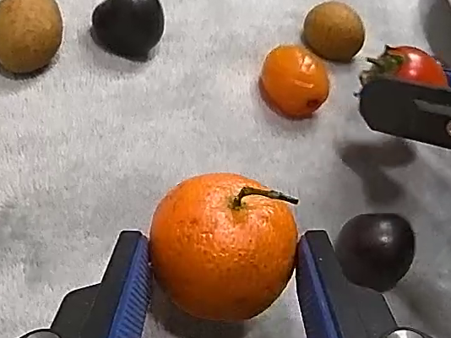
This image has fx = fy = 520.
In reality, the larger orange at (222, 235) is 3.3 cm wide.
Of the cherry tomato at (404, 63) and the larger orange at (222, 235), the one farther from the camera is the cherry tomato.
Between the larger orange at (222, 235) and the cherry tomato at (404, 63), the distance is 9.9 cm.
